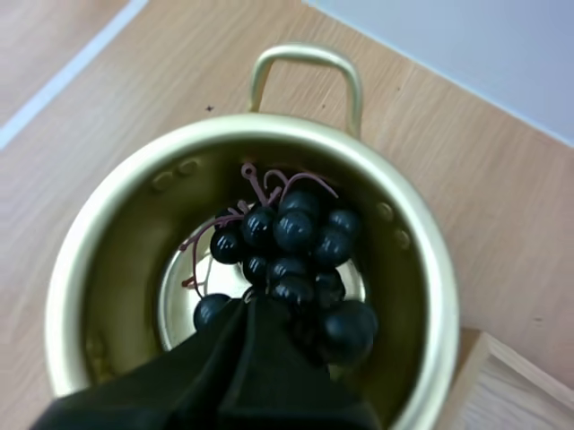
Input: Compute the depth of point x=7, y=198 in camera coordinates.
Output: The camera is 22.7cm from point x=7, y=198.
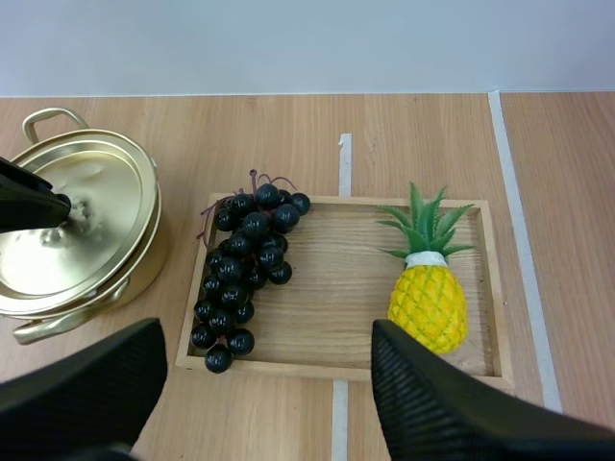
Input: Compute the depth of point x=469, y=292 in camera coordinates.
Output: The camera is 31.9cm from point x=469, y=292.
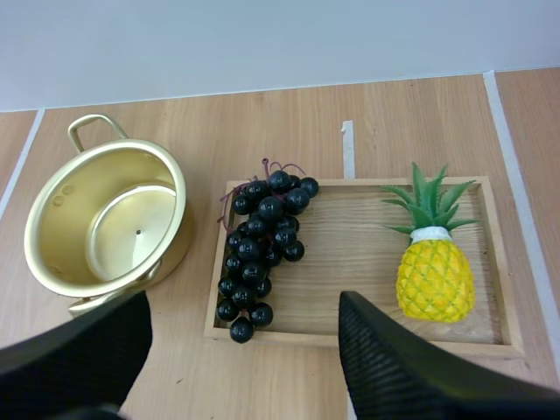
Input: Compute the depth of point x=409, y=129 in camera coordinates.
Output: The camera is 38.2cm from point x=409, y=129.
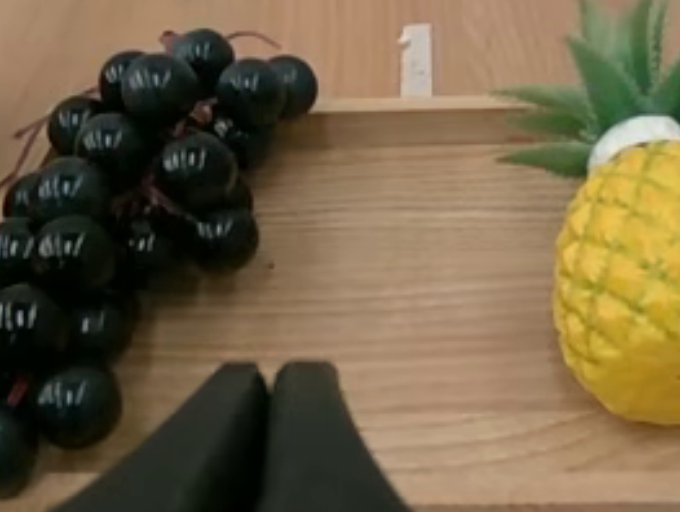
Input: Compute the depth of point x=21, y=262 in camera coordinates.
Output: The camera is 26.2cm from point x=21, y=262.
